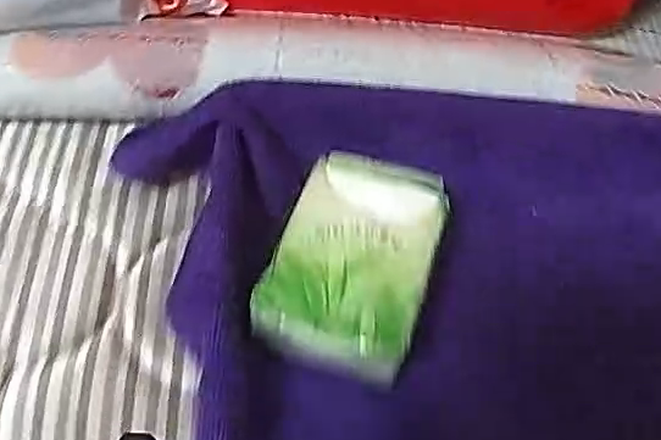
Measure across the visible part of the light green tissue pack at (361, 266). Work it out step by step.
Real size ≈ 5.5 cm
Opposite edges: (278, 240), (428, 287)
Apparent size = √((428 - 278)² + (287 - 240)²) = 157 px
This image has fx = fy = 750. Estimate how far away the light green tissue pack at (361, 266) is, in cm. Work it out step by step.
Distance from the camera = focal length × real size / apparent size = 750 × 5.5 / 157 = 26.3 cm
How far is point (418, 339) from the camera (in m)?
0.276
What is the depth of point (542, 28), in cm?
39.0
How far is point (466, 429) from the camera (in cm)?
25.8
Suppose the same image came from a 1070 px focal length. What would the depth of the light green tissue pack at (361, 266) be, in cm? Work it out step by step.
Distance from the camera = focal length × real size / apparent size = 1070 × 5.5 / 157 = 37.5 cm
